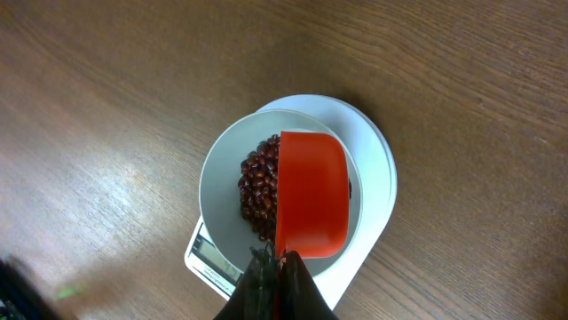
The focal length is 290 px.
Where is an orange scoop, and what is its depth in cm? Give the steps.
Position in the image: (312, 217)
Edges: (310, 258), (315, 134)
Size in pixels = sqrt((315 - 310)^2 + (258 - 134)^2) = 124 px
Physical size: about 5.2 cm
Depth = focal length * physical size / size in pixels = 290 * 5.2 / 124 = 12.2 cm
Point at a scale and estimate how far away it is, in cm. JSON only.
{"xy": [346, 120], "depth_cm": 22.7}
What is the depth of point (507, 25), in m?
0.226
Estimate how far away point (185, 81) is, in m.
0.327
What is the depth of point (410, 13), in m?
0.250
